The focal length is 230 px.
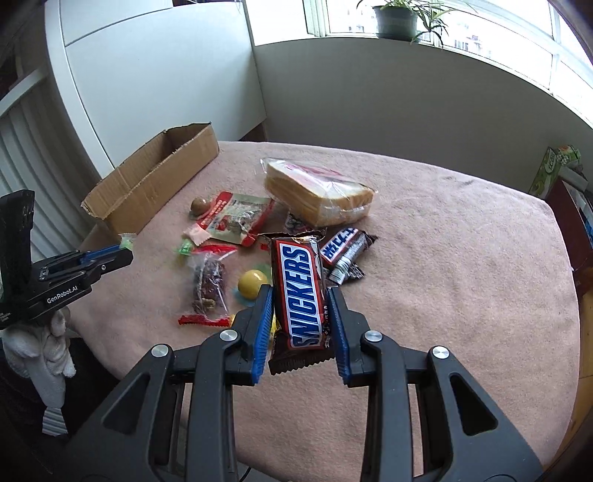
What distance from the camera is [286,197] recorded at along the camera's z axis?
0.232 meters

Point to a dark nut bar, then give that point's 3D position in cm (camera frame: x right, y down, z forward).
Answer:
(208,286), at (-8.1, 4.6, 19.2)

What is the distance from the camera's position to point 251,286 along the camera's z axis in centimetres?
19.5

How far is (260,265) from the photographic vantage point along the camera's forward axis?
0.735ft

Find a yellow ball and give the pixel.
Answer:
[253,284]

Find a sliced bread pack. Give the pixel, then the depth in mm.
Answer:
(319, 193), 203 mm

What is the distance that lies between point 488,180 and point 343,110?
60.4cm

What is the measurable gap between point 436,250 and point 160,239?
1.114ft

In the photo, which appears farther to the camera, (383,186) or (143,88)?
(143,88)

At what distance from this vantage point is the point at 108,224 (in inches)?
9.18

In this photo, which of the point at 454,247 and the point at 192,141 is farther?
the point at 192,141

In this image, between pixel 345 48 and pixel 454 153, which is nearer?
pixel 345 48

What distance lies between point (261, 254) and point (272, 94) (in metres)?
0.763

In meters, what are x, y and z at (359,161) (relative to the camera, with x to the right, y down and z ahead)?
(0.094, -0.112, 0.329)

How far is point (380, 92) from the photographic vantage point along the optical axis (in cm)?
60.1

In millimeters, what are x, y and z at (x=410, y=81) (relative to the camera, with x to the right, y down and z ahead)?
(347, -473, 526)

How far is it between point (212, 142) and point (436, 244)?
38.9 centimetres

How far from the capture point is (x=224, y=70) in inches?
22.21

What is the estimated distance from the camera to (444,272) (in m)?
0.192

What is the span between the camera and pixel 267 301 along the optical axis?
103 millimetres
